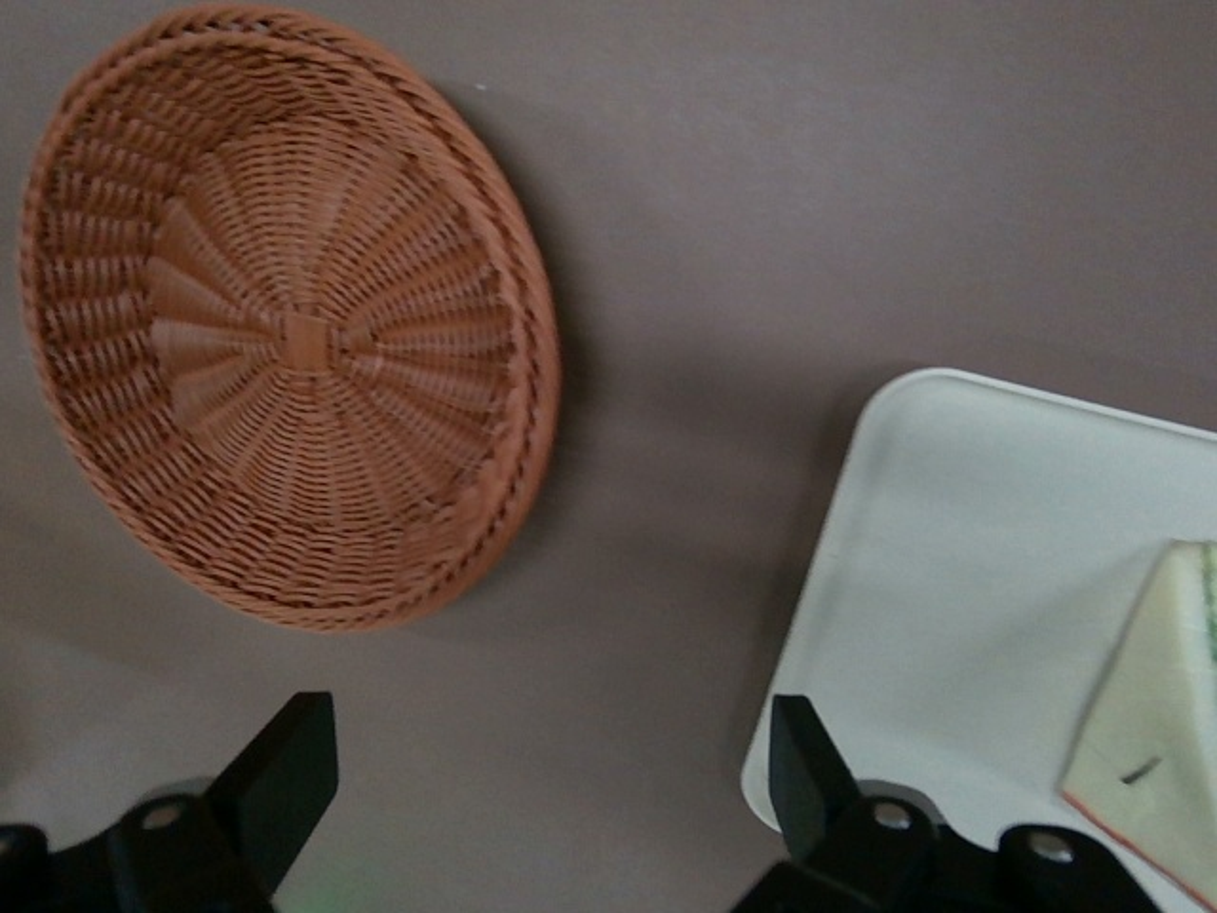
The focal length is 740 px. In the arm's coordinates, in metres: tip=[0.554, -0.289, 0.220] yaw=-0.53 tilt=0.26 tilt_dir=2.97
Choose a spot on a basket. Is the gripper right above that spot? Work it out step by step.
Basket: at (286, 322)
Going straight down, the gripper lands at: (693, 461)
Error right in the picture ~ -0.216 m
Error up in the picture ~ 0.068 m
Picture right, in the arm's axes = (cos(yaw), sin(yaw)) = (cos(-0.53), sin(-0.53)) = (0.863, -0.506)
Picture up, in the arm's axes = (-sin(yaw), cos(yaw)) = (0.506, 0.863)
Move = error right * picture right + error up * picture up = -0.216 * (0.863, -0.506) + 0.068 * (0.506, 0.863) = (-0.152, 0.168) m
Goal = tip + move = (0.554, -0.289) + (-0.152, 0.168) = (0.402, -0.121) m
Distance to move = sqrt((-0.152)**2 + 0.168**2) = 0.227 m
Lined up (within 0.02 m)? 0.227 >= 0.02, so no
